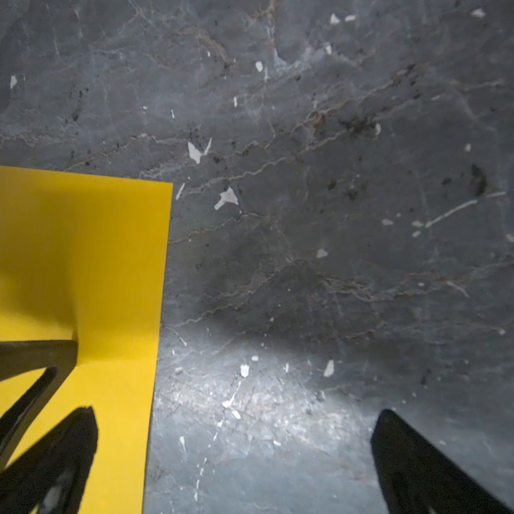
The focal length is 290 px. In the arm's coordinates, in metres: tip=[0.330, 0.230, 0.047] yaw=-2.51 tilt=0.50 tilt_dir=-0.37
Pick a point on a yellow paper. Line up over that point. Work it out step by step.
Yellow paper: pixel (42, 247)
Where the gripper would land: (254, 374)
Error right in the image ≈ -0.116 m
Error up in the image ≈ 0.054 m
Image right, in the arm's axes = (cos(yaw), sin(yaw)) = (cos(-2.51), sin(-2.51)) = (-0.807, -0.590)
Image up, in the arm's axes = (-sin(yaw), cos(yaw)) = (0.590, -0.807)
Move = error right · image right + error up · image up = -0.116 · (-0.807, -0.590) + 0.054 · (0.590, -0.807) = (0.125, 0.025) m
New position = tip + move = (0.330, 0.230) + (0.125, 0.025) = (0.455, 0.255) m
Distance to move = √(0.125² + 0.025²) = 0.127 m
Lined up already (within 0.02 m)? 0.127 ≥ 0.02, so no
